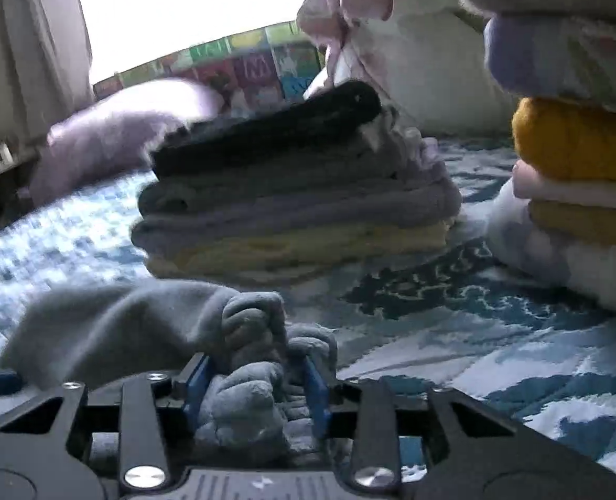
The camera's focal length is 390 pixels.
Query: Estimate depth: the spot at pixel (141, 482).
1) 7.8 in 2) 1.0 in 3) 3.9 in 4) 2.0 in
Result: 4
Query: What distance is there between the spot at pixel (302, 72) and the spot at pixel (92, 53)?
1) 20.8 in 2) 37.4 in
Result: 2
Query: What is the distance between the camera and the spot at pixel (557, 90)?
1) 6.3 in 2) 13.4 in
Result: 1
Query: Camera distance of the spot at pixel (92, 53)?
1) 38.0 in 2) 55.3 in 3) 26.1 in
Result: 2
